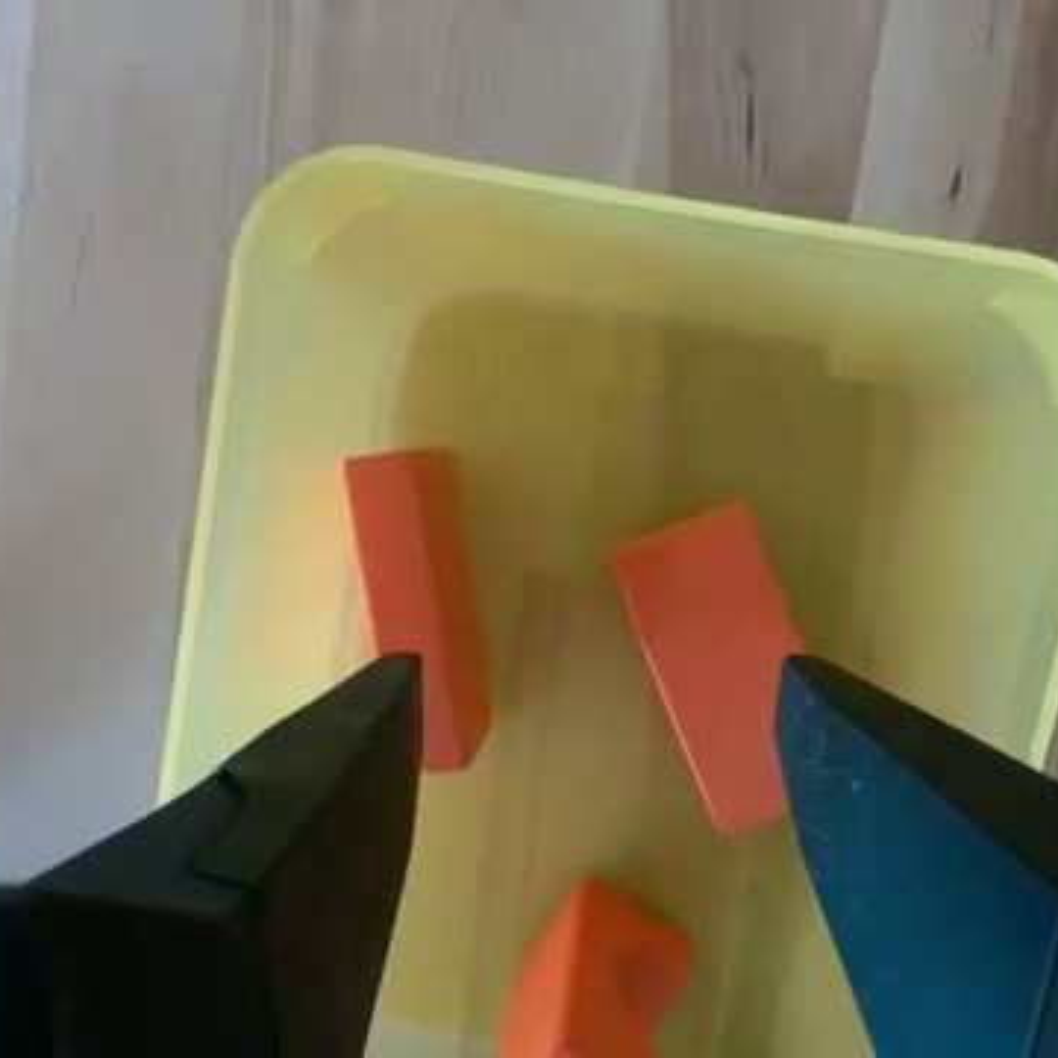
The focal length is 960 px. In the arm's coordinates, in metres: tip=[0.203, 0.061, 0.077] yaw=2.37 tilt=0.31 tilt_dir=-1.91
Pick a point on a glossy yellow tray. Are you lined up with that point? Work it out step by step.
Glossy yellow tray: pixel (245, 383)
Where the gripper would land: (634, 613)
Error right in the image ≈ -0.056 m
Error up in the image ≈ 0.040 m
Image right, in the arm's axes = (cos(yaw), sin(yaw)) = (cos(2.37), sin(2.37)) = (-0.717, 0.697)
Image up, in the arm's axes = (-sin(yaw), cos(yaw)) = (-0.697, -0.717)
Move = error right × image right + error up × image up = -0.056 × (-0.717, 0.697) + 0.040 × (-0.697, -0.717) = (0.012, -0.068) m
New position = tip + move = (0.203, 0.061) + (0.012, -0.068) = (0.215, -0.007) m
Length of the move = √(0.012² + (-0.068)²) = 0.069 m
Lined up (within 0.02 m)? 0.069 ≥ 0.02, so no
